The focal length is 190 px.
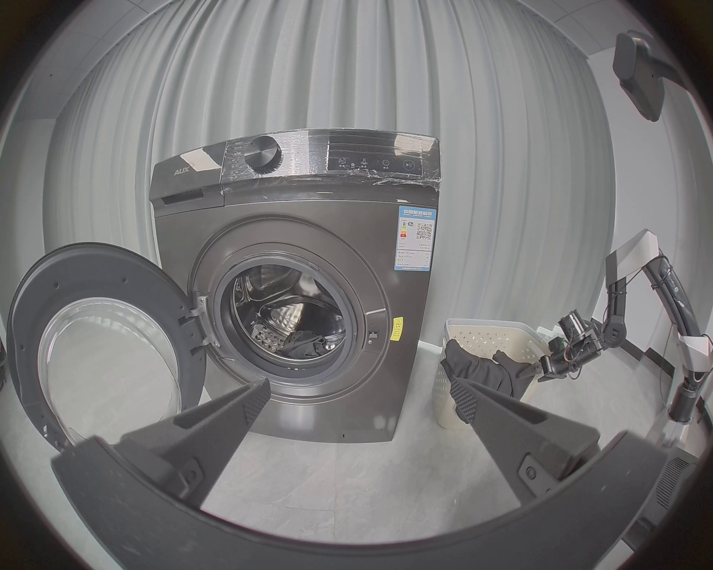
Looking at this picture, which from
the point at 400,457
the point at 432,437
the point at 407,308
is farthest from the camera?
the point at 432,437

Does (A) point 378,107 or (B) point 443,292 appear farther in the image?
(B) point 443,292

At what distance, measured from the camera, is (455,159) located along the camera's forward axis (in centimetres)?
75.2

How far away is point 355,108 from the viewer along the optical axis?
67.6cm

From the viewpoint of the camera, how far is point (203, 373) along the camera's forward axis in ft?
1.18

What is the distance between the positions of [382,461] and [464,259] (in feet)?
3.09

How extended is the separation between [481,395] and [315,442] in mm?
700

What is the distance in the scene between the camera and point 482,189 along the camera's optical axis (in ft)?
2.63

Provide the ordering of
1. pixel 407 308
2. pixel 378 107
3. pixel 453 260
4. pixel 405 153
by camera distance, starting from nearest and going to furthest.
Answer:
1. pixel 405 153
2. pixel 407 308
3. pixel 378 107
4. pixel 453 260

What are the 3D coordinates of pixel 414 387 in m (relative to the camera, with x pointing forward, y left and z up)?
(0.790, -0.267, -0.470)

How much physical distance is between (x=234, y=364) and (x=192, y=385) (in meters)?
0.12

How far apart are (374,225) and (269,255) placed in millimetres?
196

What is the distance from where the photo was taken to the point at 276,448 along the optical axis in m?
0.50

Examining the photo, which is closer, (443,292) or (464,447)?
(464,447)

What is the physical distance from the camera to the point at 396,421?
494mm

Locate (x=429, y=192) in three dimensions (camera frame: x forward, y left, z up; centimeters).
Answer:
(29.4, -12.4, 15.5)

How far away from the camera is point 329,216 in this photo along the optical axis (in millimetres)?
308

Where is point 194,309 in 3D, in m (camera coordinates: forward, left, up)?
(0.352, 0.361, -0.057)

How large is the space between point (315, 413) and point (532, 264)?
1357 millimetres

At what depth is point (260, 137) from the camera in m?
0.25

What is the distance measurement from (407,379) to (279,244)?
1.358 ft

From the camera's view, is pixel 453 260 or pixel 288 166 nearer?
pixel 288 166

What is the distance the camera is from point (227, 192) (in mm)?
285
